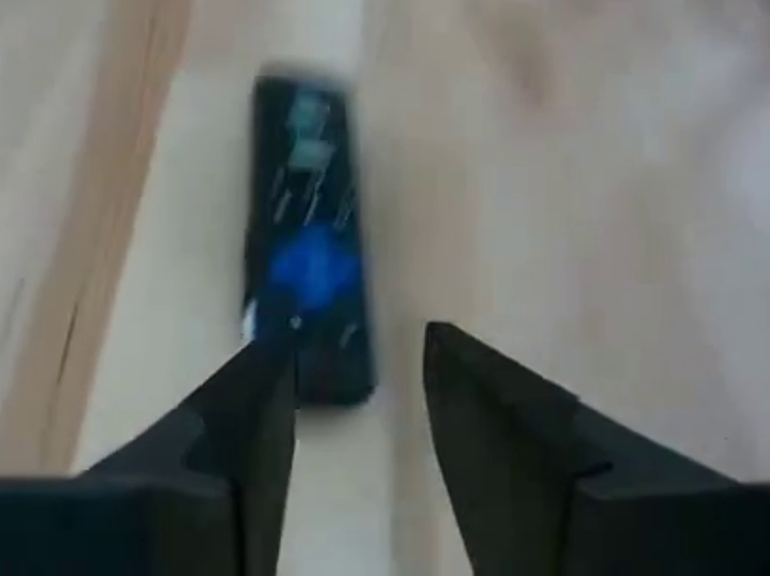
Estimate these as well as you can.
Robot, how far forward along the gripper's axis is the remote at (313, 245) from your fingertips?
87 millimeters
